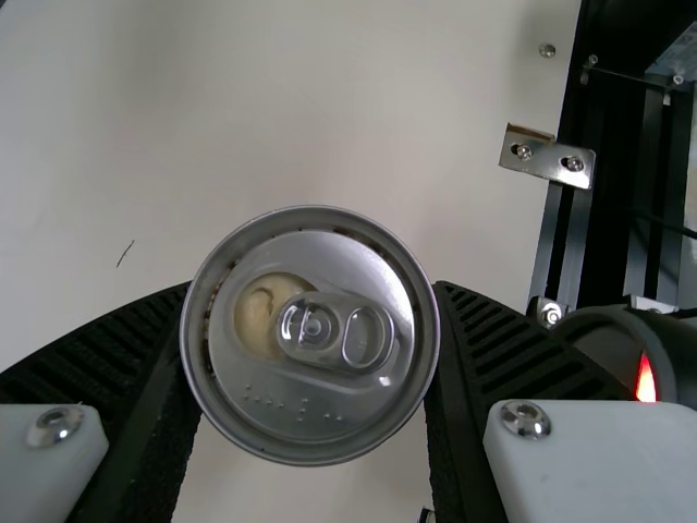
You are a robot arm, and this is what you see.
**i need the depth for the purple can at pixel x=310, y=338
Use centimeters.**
About 9.6 cm from the camera.

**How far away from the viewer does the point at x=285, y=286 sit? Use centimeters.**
The depth is 10.2 cm.

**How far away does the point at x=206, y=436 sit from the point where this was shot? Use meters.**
It's about 0.263 m away.

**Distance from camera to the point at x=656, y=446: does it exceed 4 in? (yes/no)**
no

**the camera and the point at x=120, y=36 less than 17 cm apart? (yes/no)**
no

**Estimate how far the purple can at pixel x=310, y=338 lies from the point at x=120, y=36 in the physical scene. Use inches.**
14.4 in

